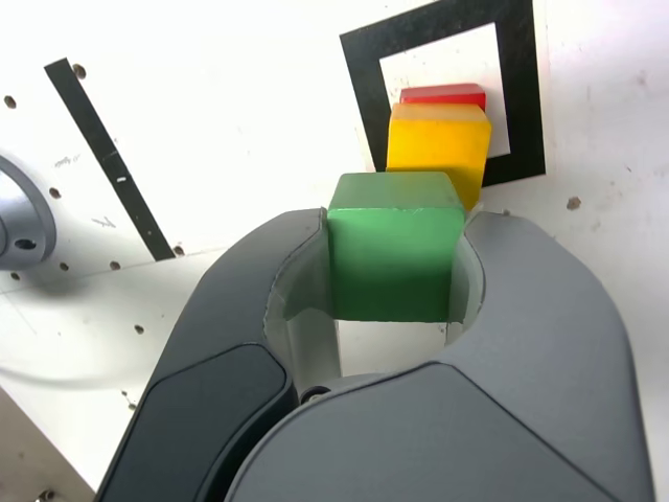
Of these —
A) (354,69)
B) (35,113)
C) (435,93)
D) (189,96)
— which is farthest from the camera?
(35,113)

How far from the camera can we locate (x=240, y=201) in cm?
28.5

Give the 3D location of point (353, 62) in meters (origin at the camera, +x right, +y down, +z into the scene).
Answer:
(0.013, -0.107, 0.229)

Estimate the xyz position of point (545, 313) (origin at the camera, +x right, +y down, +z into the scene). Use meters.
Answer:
(0.038, 0.011, 0.071)

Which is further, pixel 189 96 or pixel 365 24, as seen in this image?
pixel 189 96

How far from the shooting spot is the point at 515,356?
6.4 cm

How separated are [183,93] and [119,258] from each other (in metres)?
0.152

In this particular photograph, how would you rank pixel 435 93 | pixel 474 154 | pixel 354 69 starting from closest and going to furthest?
1. pixel 474 154
2. pixel 435 93
3. pixel 354 69

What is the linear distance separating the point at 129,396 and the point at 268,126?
33.1 cm

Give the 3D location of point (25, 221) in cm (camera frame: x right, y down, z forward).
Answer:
(-23.6, -2.3, 31.2)

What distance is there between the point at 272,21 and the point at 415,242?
0.177 m

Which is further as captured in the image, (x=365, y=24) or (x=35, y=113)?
(x=35, y=113)

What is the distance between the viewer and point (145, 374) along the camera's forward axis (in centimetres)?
39.9

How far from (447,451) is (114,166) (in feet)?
0.998

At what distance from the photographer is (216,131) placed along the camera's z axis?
263 mm

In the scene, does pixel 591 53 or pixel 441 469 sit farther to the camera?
pixel 591 53

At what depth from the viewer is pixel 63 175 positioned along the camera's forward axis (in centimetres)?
30.1

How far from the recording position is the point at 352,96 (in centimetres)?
23.8

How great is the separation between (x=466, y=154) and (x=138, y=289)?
0.294 m

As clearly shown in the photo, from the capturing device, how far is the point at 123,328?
37.2cm

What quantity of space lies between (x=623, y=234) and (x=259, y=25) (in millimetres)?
251

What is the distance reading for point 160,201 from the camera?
297 mm

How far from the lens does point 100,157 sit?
0.945 ft
